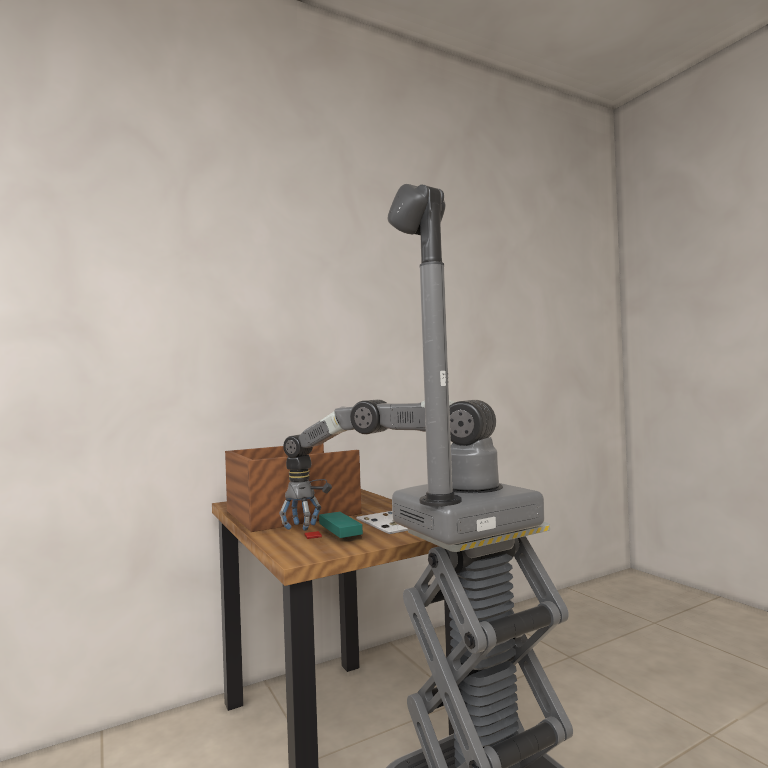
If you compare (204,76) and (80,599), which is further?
(204,76)

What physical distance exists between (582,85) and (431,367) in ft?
9.295

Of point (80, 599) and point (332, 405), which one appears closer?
point (80, 599)

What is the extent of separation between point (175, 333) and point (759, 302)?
2.805 metres

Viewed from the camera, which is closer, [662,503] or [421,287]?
[421,287]

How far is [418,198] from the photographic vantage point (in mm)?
1080

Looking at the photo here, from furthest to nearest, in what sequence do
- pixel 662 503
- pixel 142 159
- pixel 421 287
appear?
1. pixel 662 503
2. pixel 142 159
3. pixel 421 287

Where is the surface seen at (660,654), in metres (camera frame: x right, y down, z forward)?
(1.212, 1.186, 2.275)

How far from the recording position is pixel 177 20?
2.066 m

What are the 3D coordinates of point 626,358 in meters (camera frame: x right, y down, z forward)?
(1.548, -0.163, 3.313)

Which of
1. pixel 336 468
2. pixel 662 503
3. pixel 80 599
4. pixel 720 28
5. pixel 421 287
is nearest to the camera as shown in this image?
pixel 421 287

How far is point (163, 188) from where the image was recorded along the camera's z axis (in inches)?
79.81

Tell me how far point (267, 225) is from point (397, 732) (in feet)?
6.628

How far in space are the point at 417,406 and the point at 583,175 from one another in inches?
102.48

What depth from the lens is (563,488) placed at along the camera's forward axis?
305.3 centimetres

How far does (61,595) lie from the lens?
1835 millimetres

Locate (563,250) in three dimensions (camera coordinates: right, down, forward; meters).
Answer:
(1.071, -0.797, 3.097)

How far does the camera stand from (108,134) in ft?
6.361

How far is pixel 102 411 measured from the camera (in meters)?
1.909

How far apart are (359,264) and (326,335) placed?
38.1 cm

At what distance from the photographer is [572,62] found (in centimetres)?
283.5

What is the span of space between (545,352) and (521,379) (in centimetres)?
24.6

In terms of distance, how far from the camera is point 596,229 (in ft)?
10.641
